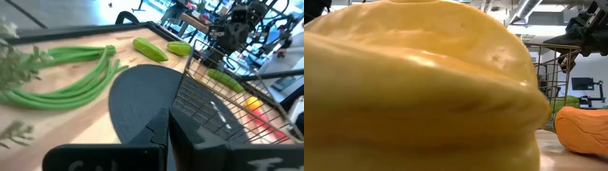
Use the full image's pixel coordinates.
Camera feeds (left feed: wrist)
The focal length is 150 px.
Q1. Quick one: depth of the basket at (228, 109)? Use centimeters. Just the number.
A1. 48.6

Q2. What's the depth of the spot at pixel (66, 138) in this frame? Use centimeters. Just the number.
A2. 21.4

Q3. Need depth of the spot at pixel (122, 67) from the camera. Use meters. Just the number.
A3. 0.401

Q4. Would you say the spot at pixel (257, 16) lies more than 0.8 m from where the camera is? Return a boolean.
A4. False

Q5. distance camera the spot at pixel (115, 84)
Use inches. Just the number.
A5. 13.6

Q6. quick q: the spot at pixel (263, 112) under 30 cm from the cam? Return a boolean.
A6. False

